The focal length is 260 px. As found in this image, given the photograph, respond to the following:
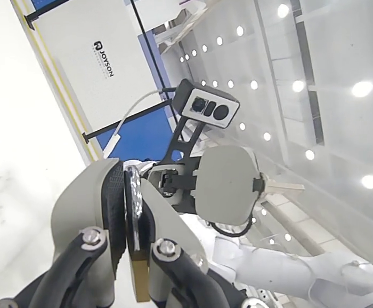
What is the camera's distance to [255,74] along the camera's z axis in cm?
645.9

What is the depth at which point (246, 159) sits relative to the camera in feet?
0.615

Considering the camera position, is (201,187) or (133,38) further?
(133,38)

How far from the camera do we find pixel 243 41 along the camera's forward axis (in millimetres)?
6418

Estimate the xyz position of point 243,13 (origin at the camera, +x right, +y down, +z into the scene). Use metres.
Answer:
(1.195, -2.997, 6.068)

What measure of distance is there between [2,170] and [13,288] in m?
0.151

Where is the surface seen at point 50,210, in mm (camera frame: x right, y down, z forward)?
(-228, 94, 391)

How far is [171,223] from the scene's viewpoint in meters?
0.101

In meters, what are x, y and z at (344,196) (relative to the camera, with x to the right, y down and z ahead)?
(2.979, 0.819, 5.334)

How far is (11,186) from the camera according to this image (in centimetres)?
30.3

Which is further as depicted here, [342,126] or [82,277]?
[342,126]

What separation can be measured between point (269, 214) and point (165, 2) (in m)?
5.537

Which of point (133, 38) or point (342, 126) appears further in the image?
point (342, 126)

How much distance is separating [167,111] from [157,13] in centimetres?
350.2

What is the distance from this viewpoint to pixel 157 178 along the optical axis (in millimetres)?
256

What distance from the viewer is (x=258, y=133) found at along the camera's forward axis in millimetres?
7113

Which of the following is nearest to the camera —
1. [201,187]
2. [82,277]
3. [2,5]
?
[82,277]

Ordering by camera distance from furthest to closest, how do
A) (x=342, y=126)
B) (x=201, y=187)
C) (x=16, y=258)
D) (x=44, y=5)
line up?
1. (x=342, y=126)
2. (x=44, y=5)
3. (x=16, y=258)
4. (x=201, y=187)

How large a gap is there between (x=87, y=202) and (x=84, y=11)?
3194 mm

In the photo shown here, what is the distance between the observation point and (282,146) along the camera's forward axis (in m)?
6.479

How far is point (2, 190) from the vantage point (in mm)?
279

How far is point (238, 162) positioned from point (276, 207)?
7034mm

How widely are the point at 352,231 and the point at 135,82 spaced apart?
507.0cm
